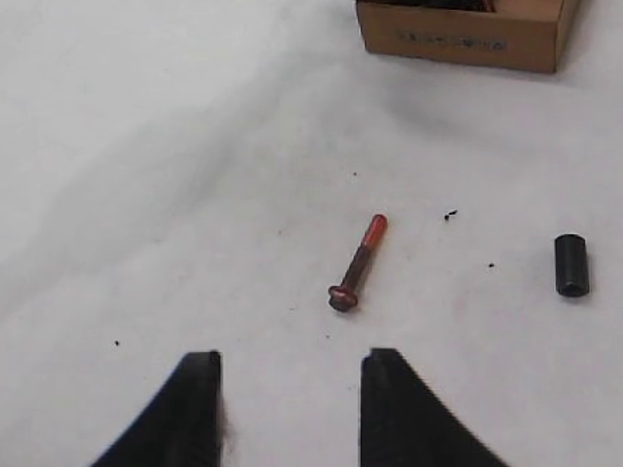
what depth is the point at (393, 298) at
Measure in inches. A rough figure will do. 17 in
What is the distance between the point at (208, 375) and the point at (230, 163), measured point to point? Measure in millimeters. 425 mm
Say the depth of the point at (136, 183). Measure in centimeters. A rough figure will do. 53 cm
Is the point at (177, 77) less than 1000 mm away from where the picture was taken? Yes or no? yes
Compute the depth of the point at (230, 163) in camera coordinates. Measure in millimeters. 519 mm
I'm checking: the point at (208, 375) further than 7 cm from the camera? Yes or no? yes
